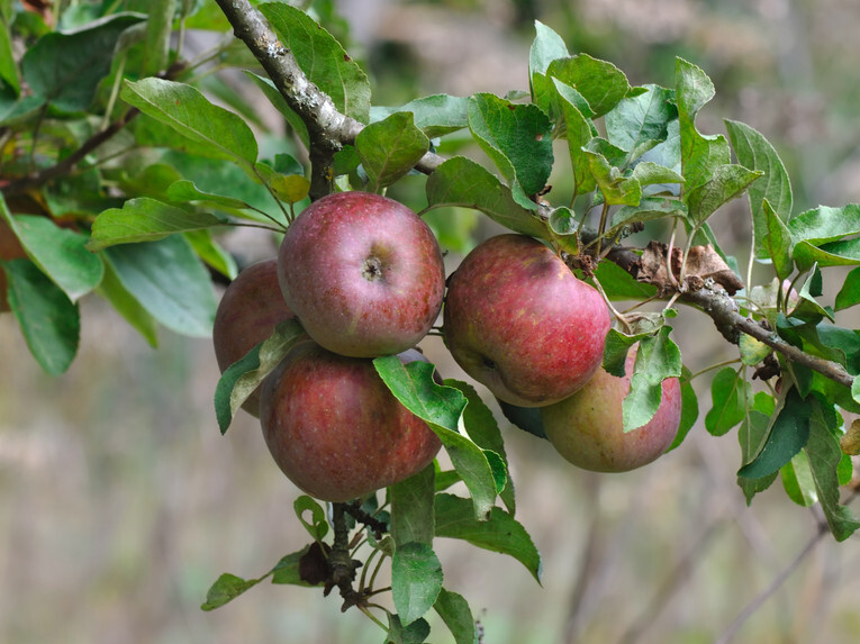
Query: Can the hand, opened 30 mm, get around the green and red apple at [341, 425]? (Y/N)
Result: N
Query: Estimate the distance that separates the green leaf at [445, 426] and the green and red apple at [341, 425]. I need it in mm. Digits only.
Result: 52
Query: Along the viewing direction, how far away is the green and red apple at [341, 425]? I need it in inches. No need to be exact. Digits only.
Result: 19
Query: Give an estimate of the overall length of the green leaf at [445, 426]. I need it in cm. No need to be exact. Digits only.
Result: 7
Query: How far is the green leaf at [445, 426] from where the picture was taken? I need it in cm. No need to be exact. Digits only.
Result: 47
